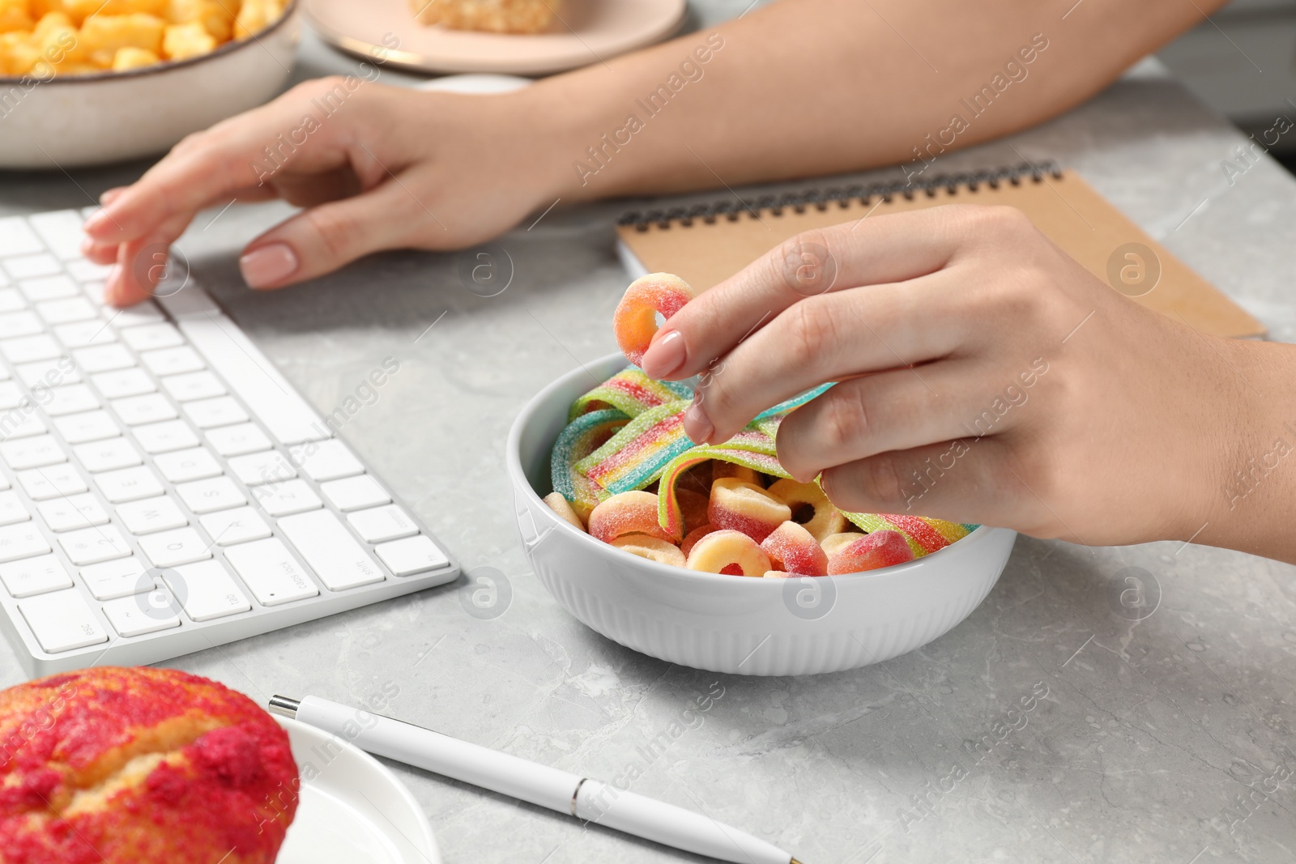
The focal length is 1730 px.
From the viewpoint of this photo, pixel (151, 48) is 61.8 cm away.
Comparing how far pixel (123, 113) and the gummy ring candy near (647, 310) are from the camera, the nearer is the gummy ring candy near (647, 310).
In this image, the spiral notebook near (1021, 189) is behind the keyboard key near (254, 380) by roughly 10.0 cm.
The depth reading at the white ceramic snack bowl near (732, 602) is 39.2 cm.
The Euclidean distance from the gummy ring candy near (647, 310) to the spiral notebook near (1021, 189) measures 23.8 cm.
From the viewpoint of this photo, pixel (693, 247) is 57.5 cm away.
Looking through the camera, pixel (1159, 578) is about 45.5 cm away.
